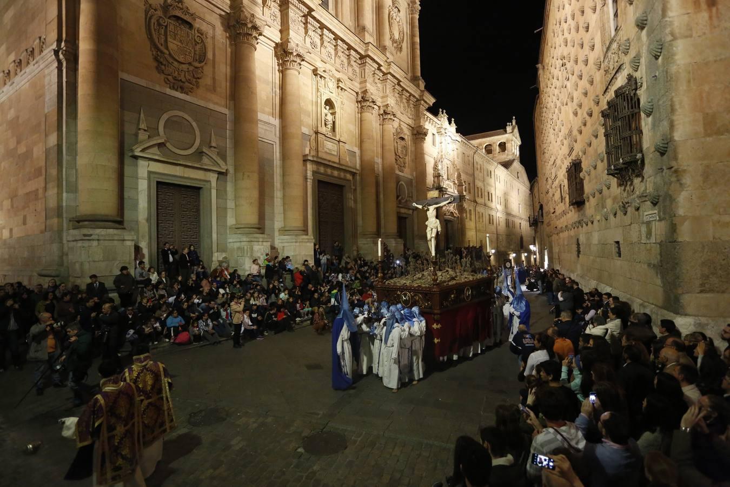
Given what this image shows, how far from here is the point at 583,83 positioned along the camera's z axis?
44.3 feet

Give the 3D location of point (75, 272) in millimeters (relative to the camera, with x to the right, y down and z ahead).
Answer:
(-8644, 865, 11328)

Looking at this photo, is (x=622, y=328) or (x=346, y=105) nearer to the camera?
(x=622, y=328)

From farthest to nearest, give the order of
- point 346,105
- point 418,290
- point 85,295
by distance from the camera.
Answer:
point 346,105
point 85,295
point 418,290

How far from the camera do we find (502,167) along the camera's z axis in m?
57.2

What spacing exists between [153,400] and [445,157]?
1432 inches

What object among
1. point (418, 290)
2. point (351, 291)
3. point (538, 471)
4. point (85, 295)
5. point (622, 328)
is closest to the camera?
point (538, 471)

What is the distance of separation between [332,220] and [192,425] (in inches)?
676

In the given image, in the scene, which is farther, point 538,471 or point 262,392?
point 262,392

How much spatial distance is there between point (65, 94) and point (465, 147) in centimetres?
3931

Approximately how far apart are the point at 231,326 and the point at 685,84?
1228cm

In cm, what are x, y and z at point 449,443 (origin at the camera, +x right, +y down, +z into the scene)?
(115, 271, 514)

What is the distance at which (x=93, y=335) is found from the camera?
857 centimetres

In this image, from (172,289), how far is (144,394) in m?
8.55

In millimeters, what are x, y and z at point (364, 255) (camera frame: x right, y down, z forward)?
(-17, 768, 23906)

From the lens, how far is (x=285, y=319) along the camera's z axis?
41.4 ft

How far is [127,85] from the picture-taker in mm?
13305

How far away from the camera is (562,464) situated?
2.37 m

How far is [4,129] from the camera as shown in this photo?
619 inches

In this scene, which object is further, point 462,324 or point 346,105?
point 346,105

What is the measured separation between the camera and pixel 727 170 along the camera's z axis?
6.63 metres

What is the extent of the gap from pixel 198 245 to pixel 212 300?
4.50 meters

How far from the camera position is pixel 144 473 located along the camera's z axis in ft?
14.5
